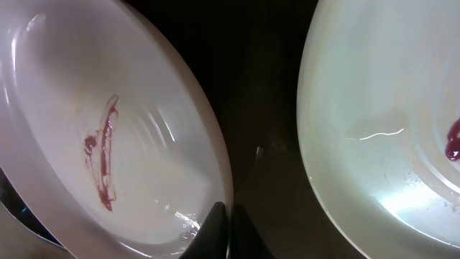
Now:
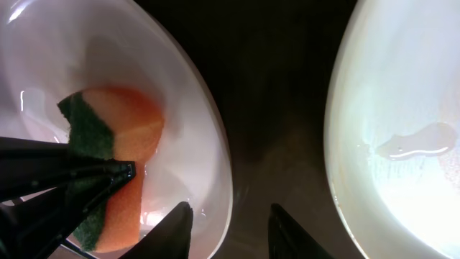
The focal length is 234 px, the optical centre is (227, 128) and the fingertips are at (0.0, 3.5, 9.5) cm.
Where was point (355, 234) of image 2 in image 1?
[330, 210]
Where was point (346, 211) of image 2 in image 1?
[319, 187]
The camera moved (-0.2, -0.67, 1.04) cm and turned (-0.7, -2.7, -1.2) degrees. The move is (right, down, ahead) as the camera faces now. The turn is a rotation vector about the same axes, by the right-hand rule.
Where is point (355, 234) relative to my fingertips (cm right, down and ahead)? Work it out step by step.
Match in image 1: (330, 210)
Lens distortion: small, but the shift is too small to rely on once the turn is undone
Depth ~ 10.3 cm
Right of the camera = (x - centre x) * depth / focal length = (355 - 227) * 10.3 / 234 = 5.6 cm
Down from the camera = (y - centre y) * depth / focal length = (234 - 128) * 10.3 / 234 = 4.7 cm
Offset = (right, down, depth) - fingertips = (5.6, 4.7, 10.3) - (0.0, 3.5, 9.5) = (5.6, 1.2, 0.8) cm
Between the fingers? no
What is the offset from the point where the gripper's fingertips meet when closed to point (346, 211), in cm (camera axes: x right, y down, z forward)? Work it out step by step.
Match in image 1: (319, 187)
Lens distortion: small
With the camera's turn undone = (319, 187) rotated by (0.7, 2.7, 1.2) degrees = (330, 187)
Shift in y = 187 - 211 = -24 px
Pixels from centre = 187 - 128 = 59 px
Depth = (focal length * move down - pixels from centre * move ahead) / shift = (234 * (-0.67) - 59 * 1.04) / (-24) = (-156.78 - 61.36) / (-24) = -218.14 / (-24) = 9.1 cm
Right of the camera = (x - centre x) * depth / focal length = (346 - 227) * 9.1 / 234 = 4.6 cm
Down from the camera = (y - centre y) * depth / focal length = (211 - 128) * 9.1 / 234 = 3.2 cm
Offset = (right, down, depth) - fingertips = (4.6, 3.2, 9.1) - (0.0, 3.5, 9.5) = (4.6, -0.3, -0.4) cm
Between the fingers? maybe
